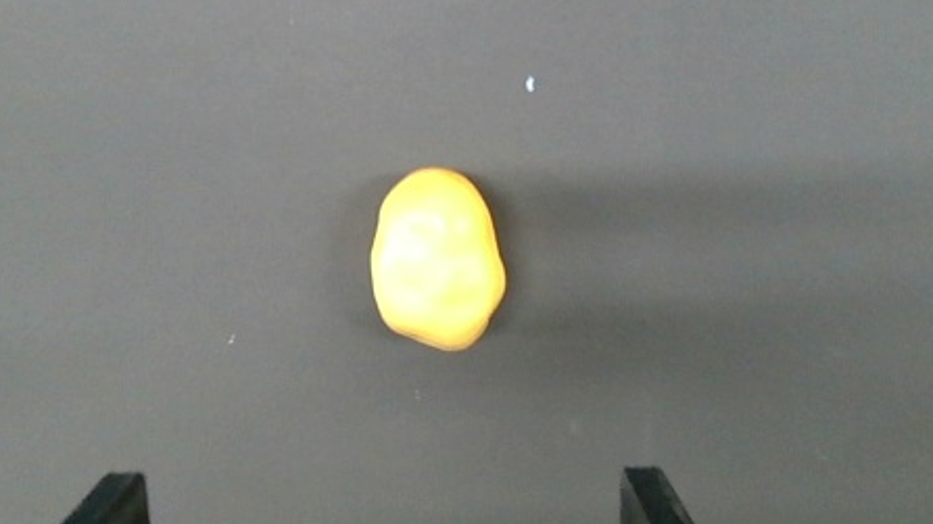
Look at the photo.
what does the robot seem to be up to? it looks like the open gripper is lining up to pick something up, though it isn't holding anything yet.
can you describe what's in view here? a lumpy, rounded yellow object sits on a plain dark grey surface, with soft shadows to its right. a few small pale specks are scattered around it. two dark gripper tips poke in at the bottom edge of the photo.
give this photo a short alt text lumpy yellow object on a grey surface
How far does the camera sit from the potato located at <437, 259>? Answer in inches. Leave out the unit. 15.6
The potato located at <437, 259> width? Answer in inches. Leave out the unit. 2.7
